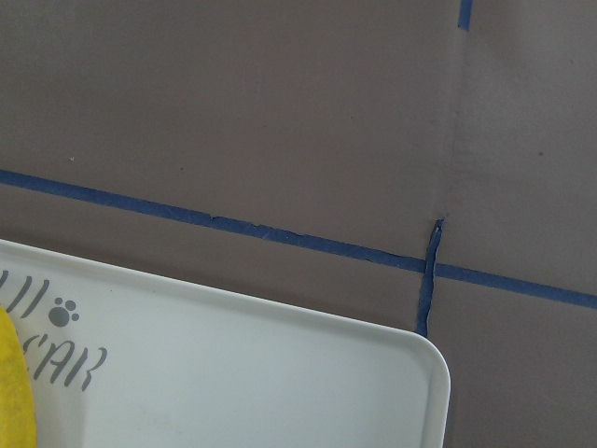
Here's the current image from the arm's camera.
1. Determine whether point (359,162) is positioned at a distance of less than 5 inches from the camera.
No
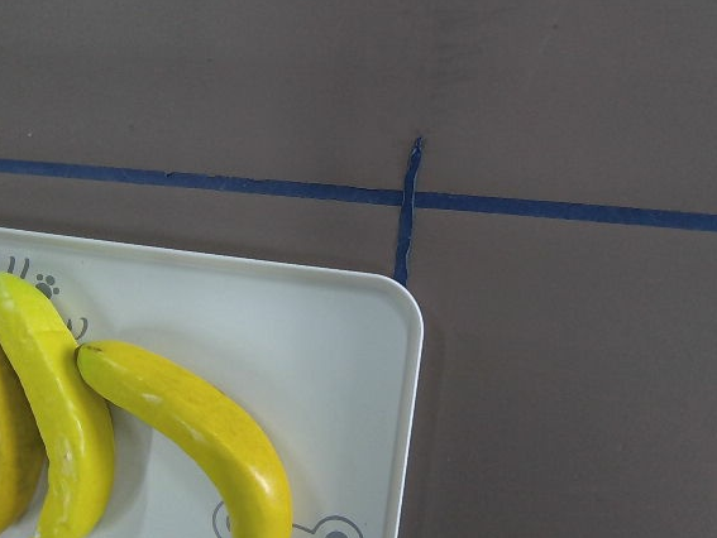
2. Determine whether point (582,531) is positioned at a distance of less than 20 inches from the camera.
Yes
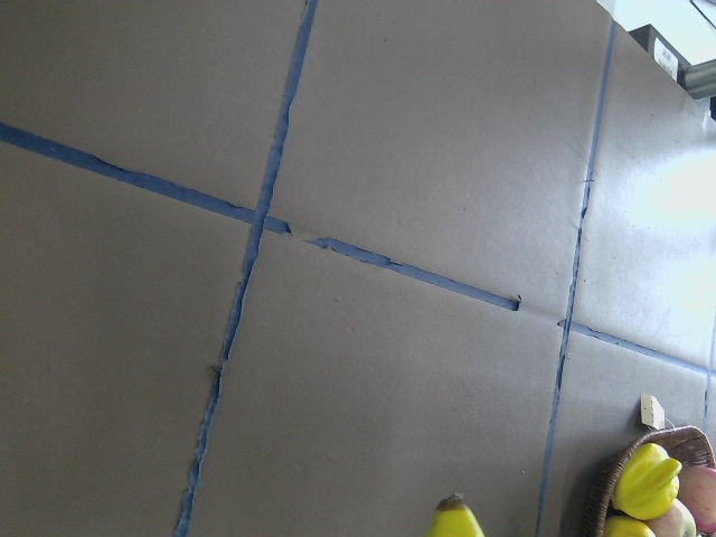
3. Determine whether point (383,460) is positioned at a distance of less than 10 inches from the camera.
No
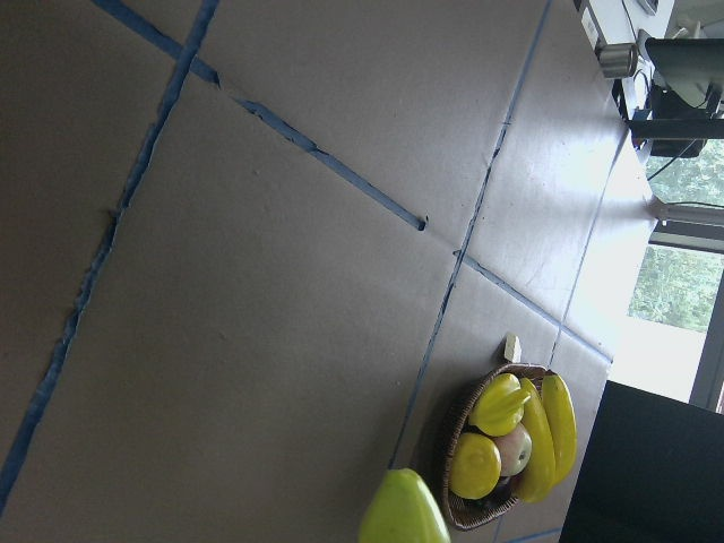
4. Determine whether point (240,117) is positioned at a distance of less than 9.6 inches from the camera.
No
